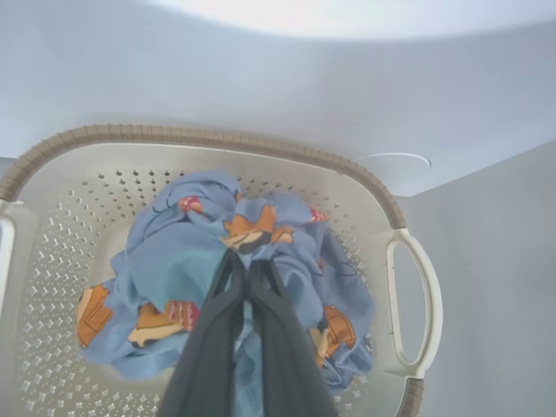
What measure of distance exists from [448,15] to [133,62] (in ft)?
0.500

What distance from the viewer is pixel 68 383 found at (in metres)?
0.212

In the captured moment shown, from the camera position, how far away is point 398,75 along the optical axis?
0.529ft

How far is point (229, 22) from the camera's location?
0.123 metres

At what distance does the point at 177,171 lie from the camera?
22.5 centimetres

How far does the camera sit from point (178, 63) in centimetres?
14.2

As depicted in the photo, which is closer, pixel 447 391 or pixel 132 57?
pixel 132 57

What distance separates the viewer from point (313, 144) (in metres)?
0.234

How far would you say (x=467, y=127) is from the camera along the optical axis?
0.221 metres

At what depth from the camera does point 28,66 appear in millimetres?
131

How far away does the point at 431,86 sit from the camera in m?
0.171

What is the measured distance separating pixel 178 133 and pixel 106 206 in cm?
10.1

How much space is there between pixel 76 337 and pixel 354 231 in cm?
26.0

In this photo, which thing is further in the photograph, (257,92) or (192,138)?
(192,138)

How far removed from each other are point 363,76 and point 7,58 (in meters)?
0.185

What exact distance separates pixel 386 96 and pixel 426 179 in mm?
188

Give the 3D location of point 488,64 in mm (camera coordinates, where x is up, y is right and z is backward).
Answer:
(77, 112, -155)

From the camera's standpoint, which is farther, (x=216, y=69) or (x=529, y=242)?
(x=529, y=242)

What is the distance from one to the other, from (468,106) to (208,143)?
0.180 meters

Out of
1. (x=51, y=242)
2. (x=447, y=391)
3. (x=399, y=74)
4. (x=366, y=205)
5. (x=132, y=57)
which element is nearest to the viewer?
(x=132, y=57)

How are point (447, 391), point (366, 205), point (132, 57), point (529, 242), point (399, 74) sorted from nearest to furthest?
point (132, 57) → point (399, 74) → point (366, 205) → point (447, 391) → point (529, 242)

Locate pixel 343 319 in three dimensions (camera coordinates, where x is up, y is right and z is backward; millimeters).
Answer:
(-84, 49, -223)

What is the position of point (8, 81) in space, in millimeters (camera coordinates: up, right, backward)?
(70, -149, -140)
